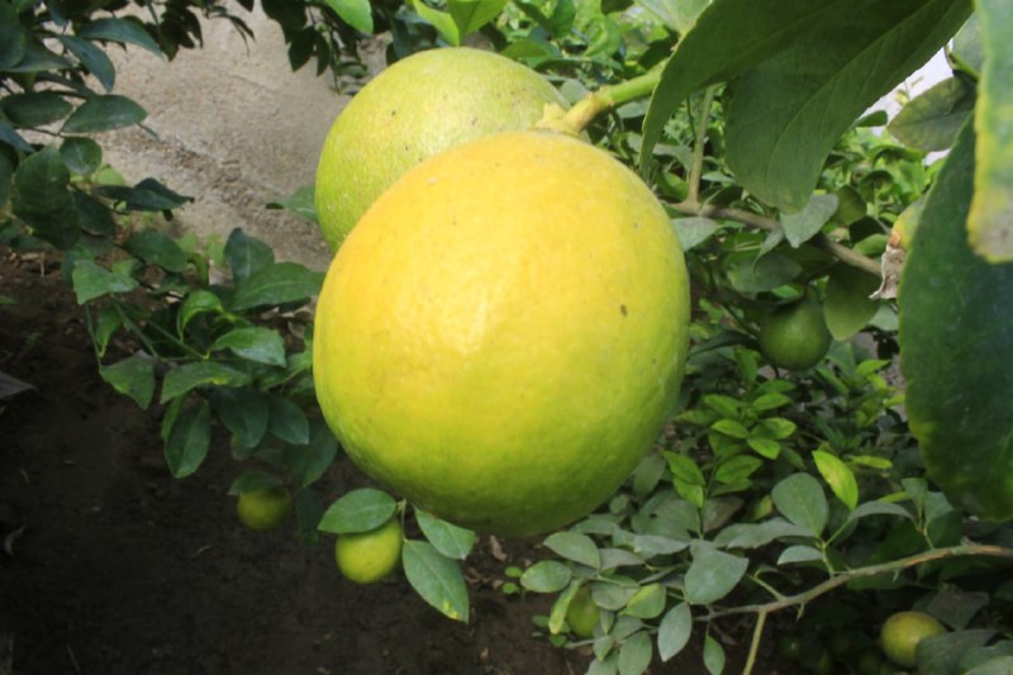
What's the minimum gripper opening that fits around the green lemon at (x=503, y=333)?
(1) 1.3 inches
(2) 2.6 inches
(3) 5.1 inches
(2)

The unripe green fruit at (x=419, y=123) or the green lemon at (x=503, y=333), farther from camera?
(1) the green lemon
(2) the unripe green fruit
(2)

